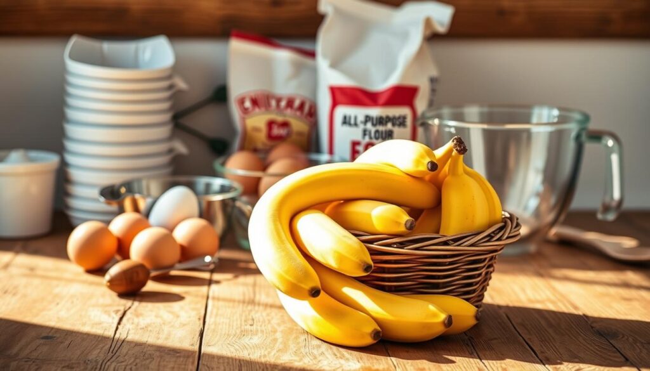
1. Does a 0.62 ft opening suffice to grasp the clear glass bowl @ [252, 200] across its width? (yes/no)
Yes.
2. Is the bunch of bananas @ [368, 207] farther from the camera than the stainless steel bowl @ [157, 186], or is it the other way around?
The stainless steel bowl.
3. Width of the bunch of bananas @ [368, 207] greater than 0.47 ft? (yes/no)
Yes.
4. depth from camera for the wicker basket @ [438, 261]
3.8 ft.
